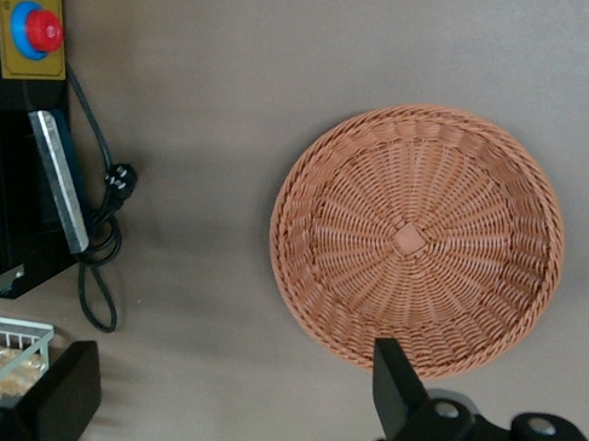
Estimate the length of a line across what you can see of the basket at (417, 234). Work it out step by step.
Real span ≈ 28.9 cm
Edge pixels: (271, 241), (562, 241)
Span in pixels = 562 - 271 = 291 px
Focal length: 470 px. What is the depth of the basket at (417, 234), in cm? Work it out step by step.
Distance = focal length · real span / span in pixels = 470 · 28.9 / 291 = 46.7 cm
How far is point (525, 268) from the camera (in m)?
0.48
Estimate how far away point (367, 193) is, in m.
0.52
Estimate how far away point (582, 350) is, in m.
0.53
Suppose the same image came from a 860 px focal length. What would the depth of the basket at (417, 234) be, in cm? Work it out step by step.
Distance = focal length · real span / span in pixels = 860 · 28.9 / 291 = 85.4 cm
